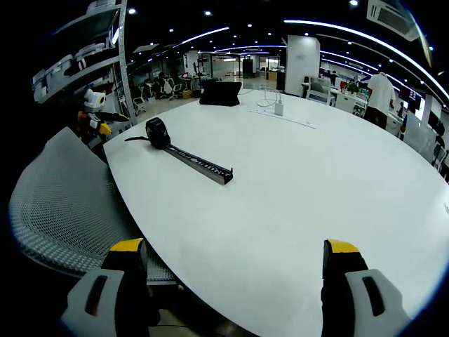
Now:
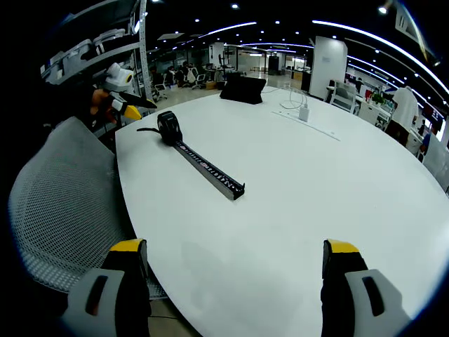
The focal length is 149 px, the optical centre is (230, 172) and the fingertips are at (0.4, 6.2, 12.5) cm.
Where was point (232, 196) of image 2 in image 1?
[223, 180]
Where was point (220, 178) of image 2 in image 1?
[210, 168]
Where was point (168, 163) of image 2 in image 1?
[159, 165]
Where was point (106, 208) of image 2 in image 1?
[107, 209]
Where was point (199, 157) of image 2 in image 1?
[188, 154]
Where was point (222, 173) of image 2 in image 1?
[211, 164]
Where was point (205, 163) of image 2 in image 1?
[194, 158]
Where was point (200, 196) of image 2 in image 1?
[194, 186]
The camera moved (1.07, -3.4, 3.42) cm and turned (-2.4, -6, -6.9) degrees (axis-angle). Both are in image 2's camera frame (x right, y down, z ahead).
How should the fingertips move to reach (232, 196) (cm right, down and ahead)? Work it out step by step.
In image 1: (223, 180)
Lens distortion: small
Corrected for the turn = (223, 180) rotated by (2.4, 6, 6.9) degrees = (238, 174)
Disparity in y = 174 - 196 = -22 px
Pixels from centre = 174 - 172 = 2 px
Depth = (focal length * move down - pixels from centre * move ahead) / disparity = (149 * (-3.4) - 2 * 3.42) / (-22) = (-506.6 - 6.84) / (-22) = -513.44 / (-22) = 23.3 cm
Right of the camera = (x - centre x) * depth / focal length = (232 - 230) * 23.3 / 149 = 0.3 cm
Down from the camera = (y - centre y) * depth / focal length = (196 - 172) * 23.3 / 149 = 3.8 cm
From the fingertips = (right, down, depth) - fingertips = (0.3, 3.8, 23.3) - (0.4, 6.2, 12.5) = (-0.1, -2.4, 10.8) cm
Would the fingertips close on that exact spot? no
